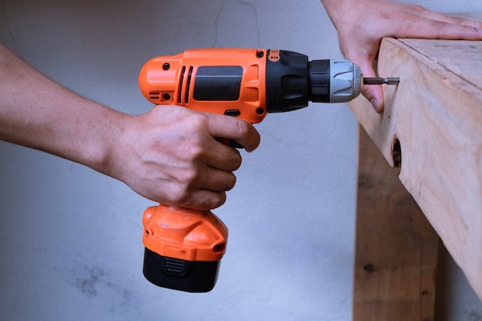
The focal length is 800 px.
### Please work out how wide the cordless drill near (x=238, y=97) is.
0.20 m, roughly.

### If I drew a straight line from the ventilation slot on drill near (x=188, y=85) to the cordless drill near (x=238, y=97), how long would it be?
0.05 m

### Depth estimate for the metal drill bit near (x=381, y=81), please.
Around 0.71 m.

